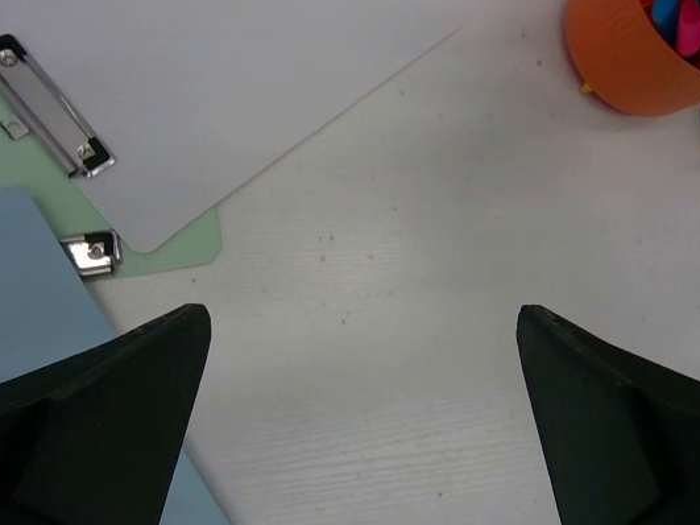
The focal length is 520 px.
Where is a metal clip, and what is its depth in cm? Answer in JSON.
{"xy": [92, 251], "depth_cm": 31.1}
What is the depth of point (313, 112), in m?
0.367
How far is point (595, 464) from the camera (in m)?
0.097
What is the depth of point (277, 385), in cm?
33.6
